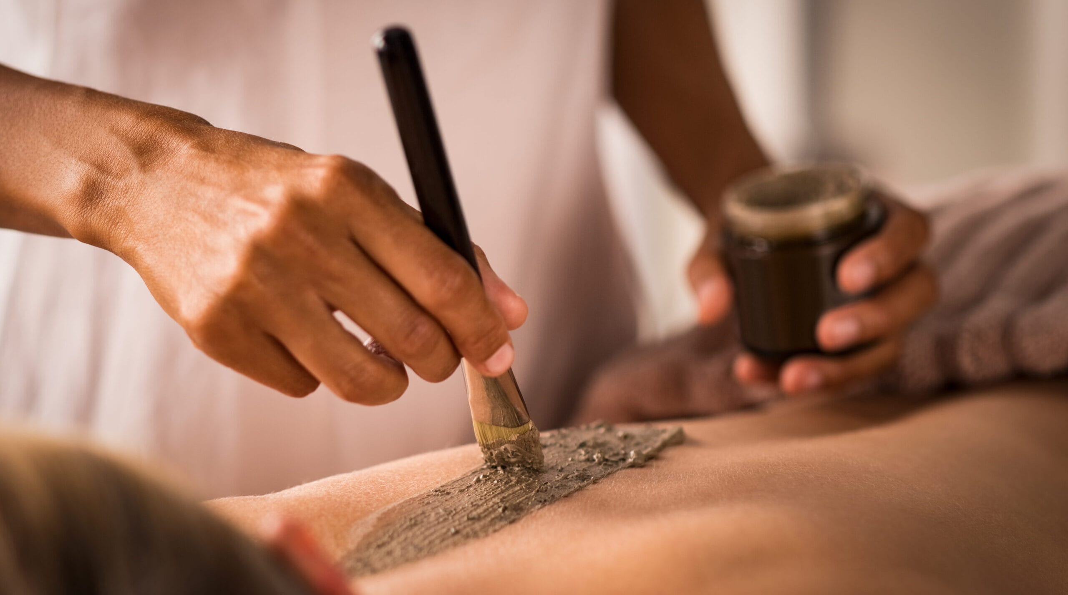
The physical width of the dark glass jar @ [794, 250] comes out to 7.1 centimetres.
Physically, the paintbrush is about 15.3 centimetres in length.
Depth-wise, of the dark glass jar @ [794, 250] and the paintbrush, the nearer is the paintbrush.
